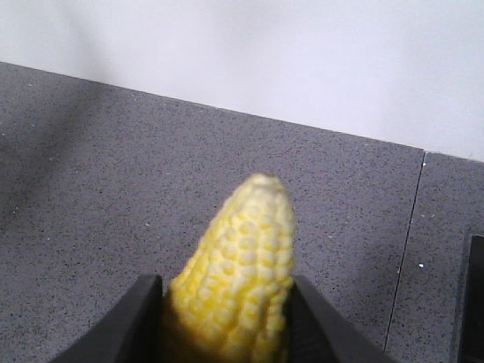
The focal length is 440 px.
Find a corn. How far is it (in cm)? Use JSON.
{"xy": [223, 332], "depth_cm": 9.9}
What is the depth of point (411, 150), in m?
0.53
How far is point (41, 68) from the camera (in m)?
0.69
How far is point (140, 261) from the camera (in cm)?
48.3
